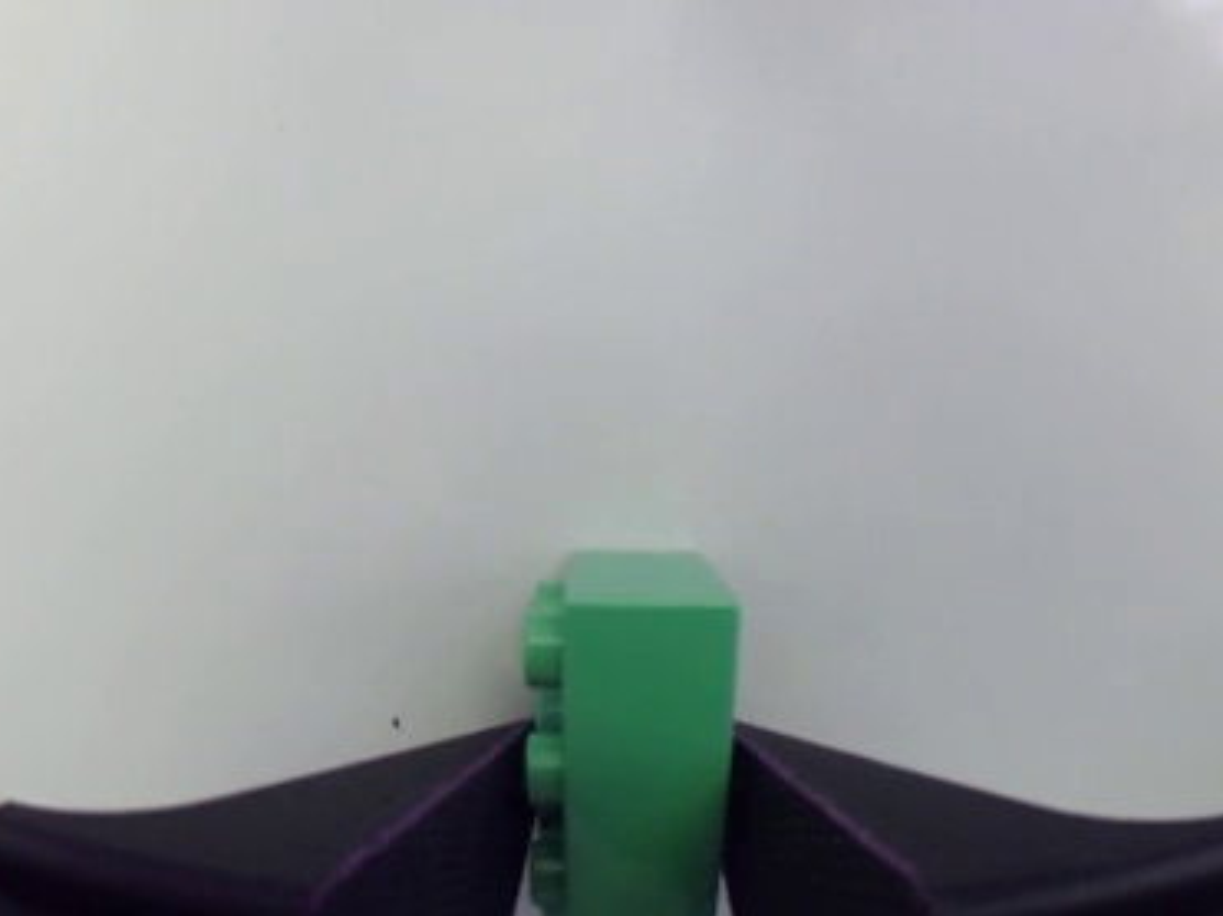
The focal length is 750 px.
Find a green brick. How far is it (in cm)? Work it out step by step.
Position in the image: (634, 624)
Opposite edges: (529, 792), (723, 792)
Span in the image = 723 - 529 = 194 px
Actual span: about 2.4 cm
Depth = focal length * actual span / span in the image = 750 * 2.4 / 194 = 9.3 cm
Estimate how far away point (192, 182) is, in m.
0.097
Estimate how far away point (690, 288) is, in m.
0.103
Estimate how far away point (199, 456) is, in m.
0.104
